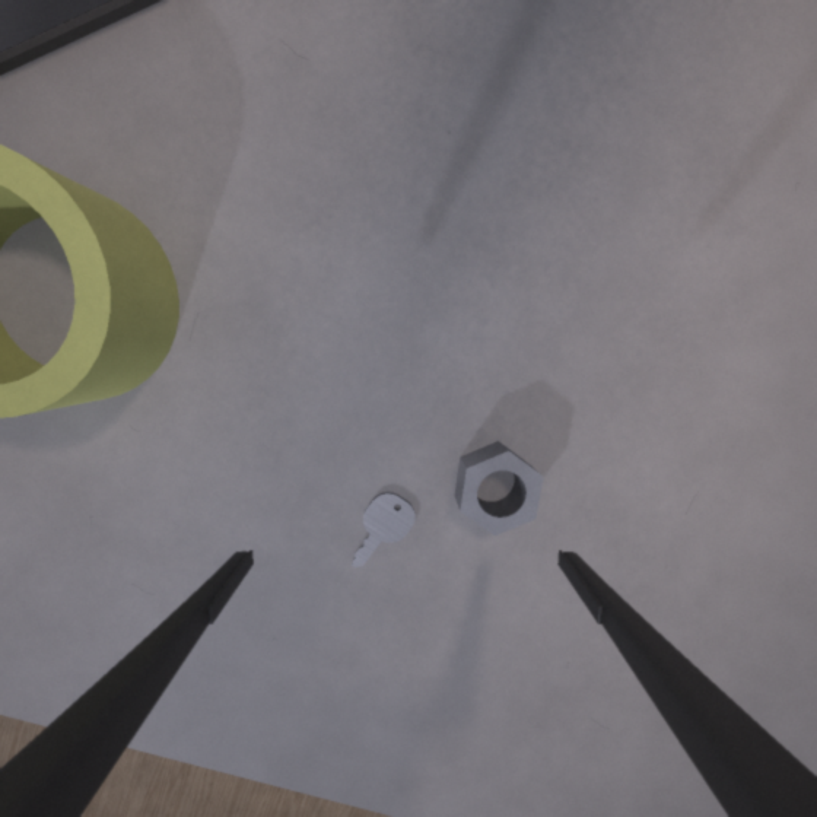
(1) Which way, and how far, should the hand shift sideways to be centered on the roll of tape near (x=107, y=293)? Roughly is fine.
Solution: Looks like 0.11 metres left.
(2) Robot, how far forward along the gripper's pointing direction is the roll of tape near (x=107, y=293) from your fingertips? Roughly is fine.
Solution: Close to 0.02 metres.
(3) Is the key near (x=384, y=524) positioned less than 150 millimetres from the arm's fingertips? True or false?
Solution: true
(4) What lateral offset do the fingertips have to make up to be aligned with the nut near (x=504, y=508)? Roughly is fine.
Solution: I'd say 0.05 metres right.
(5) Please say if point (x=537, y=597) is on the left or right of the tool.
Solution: My answer: right.
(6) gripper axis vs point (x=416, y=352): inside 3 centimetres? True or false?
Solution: false
